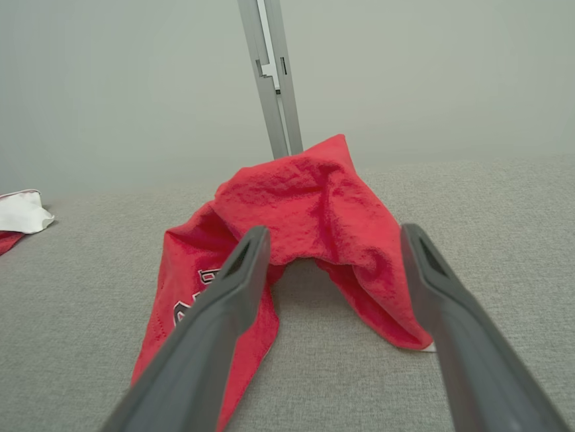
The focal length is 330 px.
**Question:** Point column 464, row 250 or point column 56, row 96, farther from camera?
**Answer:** Point column 56, row 96

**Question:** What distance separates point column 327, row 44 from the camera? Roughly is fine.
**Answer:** 655 millimeters

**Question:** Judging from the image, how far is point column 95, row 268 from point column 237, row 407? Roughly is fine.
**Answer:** 234 millimeters

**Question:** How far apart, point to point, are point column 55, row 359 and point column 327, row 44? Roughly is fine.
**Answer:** 656 millimeters

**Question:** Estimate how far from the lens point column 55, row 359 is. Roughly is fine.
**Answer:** 273 millimeters

